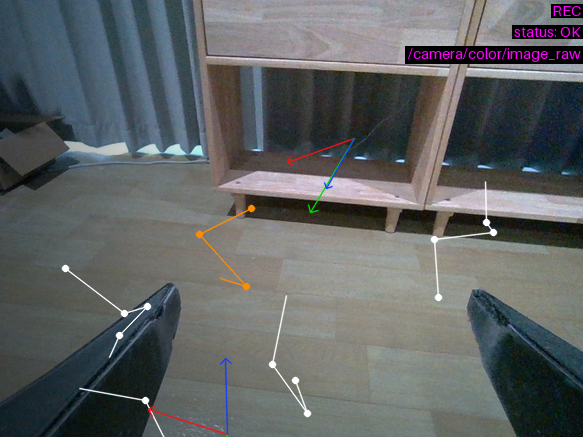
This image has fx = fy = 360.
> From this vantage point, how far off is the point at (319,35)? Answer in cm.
77.2 centimeters.
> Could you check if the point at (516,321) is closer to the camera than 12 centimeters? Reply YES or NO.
YES.
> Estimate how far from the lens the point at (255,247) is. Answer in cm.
101.0 centimeters.
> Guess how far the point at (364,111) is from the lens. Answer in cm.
115.2 centimeters.
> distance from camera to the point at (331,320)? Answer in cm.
79.7 centimeters.
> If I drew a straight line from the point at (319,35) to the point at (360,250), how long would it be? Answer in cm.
54.6 centimeters.
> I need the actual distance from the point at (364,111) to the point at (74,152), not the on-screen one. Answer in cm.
117.6 centimeters.
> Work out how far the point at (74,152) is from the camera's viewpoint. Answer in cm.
148.4 centimeters.
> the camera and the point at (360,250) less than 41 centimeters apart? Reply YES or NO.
NO.
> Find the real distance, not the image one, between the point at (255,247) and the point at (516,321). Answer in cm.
93.8 centimeters.
